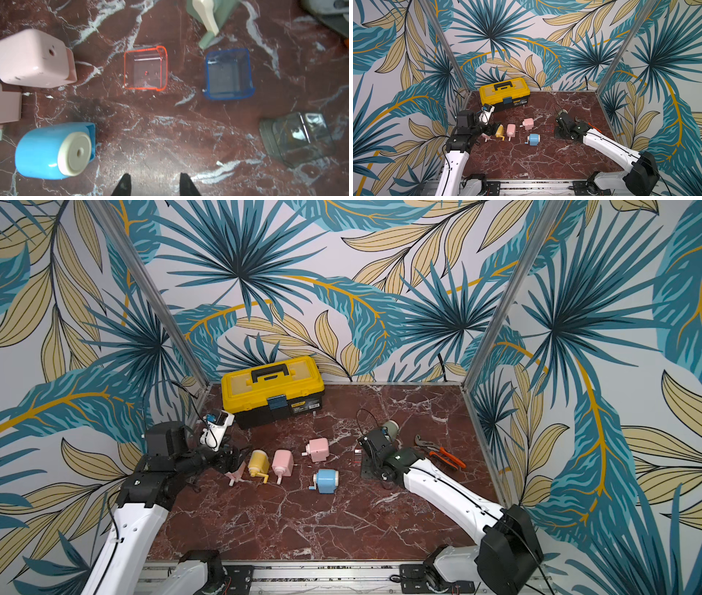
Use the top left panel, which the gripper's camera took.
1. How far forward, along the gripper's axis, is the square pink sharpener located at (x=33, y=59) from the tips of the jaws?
10.4 centimeters
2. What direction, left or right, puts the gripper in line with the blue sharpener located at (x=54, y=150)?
Left
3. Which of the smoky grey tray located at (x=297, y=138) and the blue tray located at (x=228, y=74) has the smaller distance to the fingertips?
The blue tray
